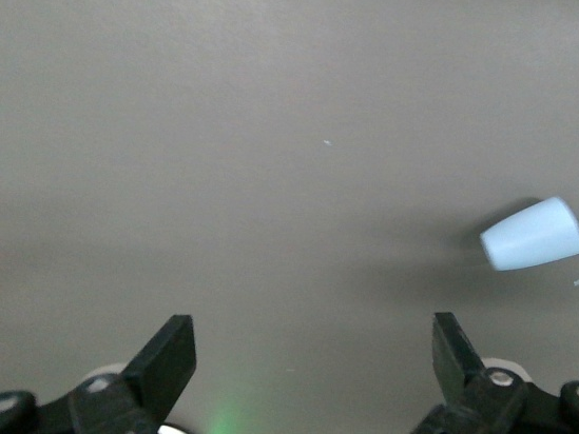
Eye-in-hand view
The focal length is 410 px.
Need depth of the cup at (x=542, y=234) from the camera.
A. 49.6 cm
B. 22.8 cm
A
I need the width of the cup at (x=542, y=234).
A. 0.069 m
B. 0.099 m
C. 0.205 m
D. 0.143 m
A
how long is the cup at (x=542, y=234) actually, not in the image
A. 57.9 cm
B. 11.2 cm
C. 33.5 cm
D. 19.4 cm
B
